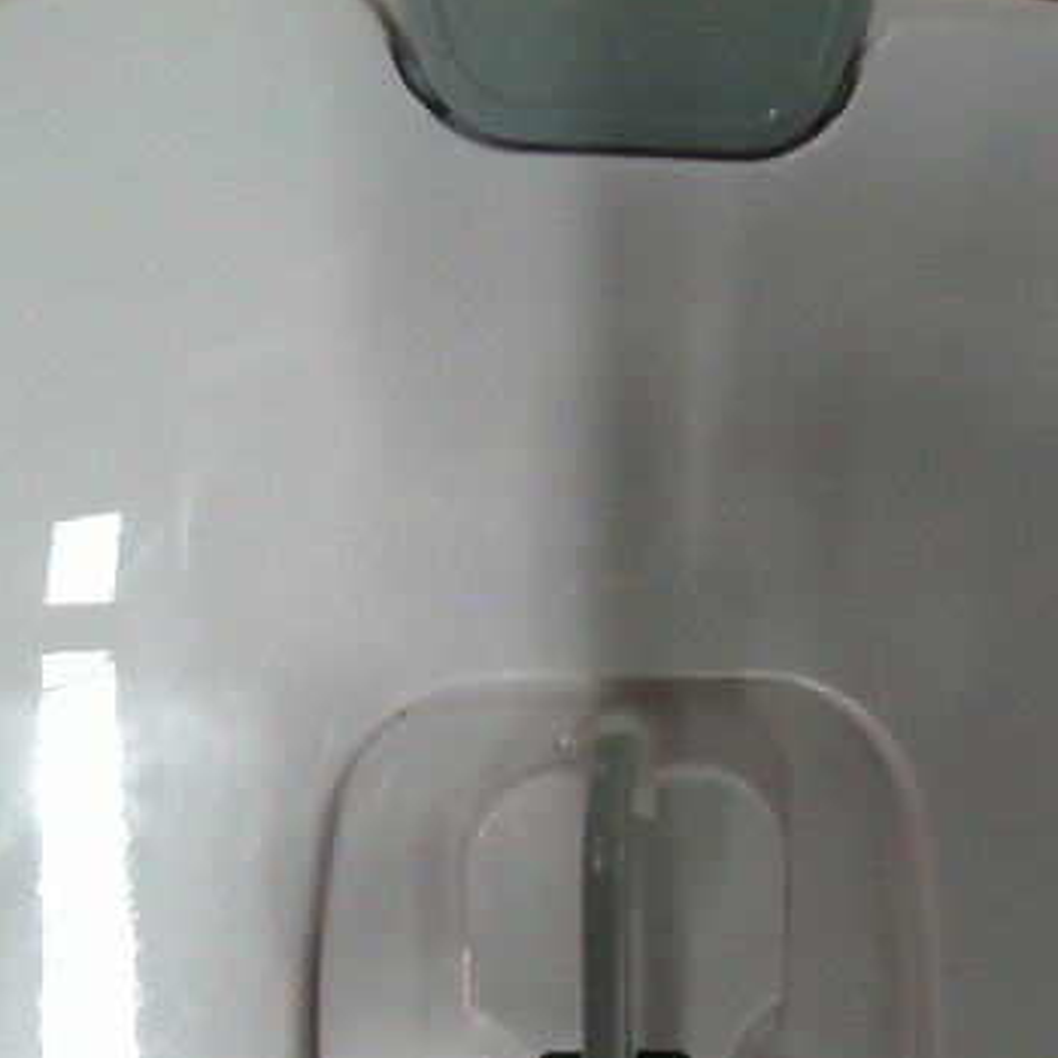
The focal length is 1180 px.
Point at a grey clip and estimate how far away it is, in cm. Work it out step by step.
Position in the image: (689, 46)
Endpoints: (416, 46), (859, 46)
Apparent span = 859 − 416 = 443 px
Real span ≈ 6.8 cm
Depth = focal length × real span ÷ apparent span = 1180 × 6.8 ÷ 443 = 18.1 cm
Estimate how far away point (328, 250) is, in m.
0.18
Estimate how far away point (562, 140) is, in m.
0.18
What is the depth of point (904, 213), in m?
0.19
